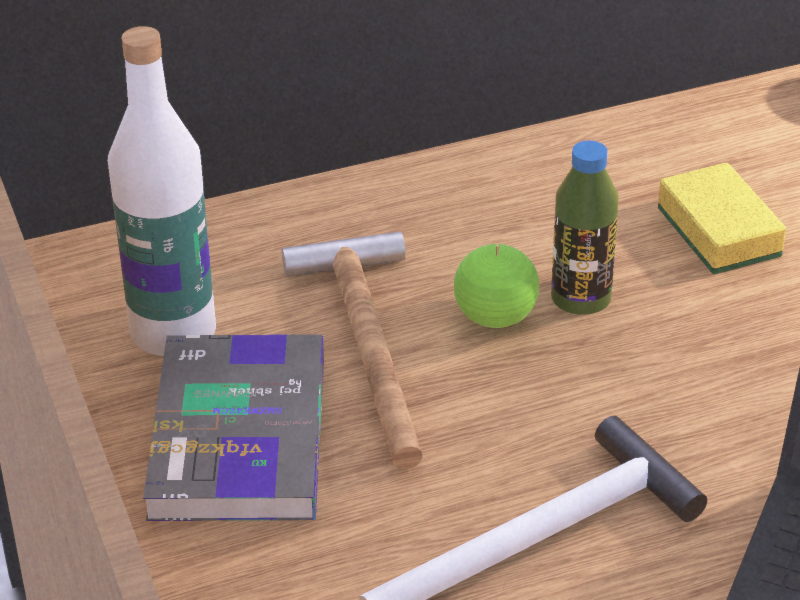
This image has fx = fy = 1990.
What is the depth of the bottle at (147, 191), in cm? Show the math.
True size ~ 7.5 cm
Edge pixels: (112, 196), (202, 184)
Size in the image = sqrt((202 - 112)**2 + (196 - 184)**2) = 91 px
Distance = focal length * true size / size in the image = 1990 * 7.5 / 91 = 164.0 cm
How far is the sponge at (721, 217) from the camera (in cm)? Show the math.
True size ~ 8.1 cm
Edge pixels: (689, 244), (753, 191)
Size in the image = sqrt((753 - 689)**2 + (244 - 191)**2) = 83 px
Distance = focal length * true size / size in the image = 1990 * 8.1 / 83 = 194.2 cm
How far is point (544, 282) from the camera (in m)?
1.803
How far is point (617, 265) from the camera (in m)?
1.821
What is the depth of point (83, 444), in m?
1.279
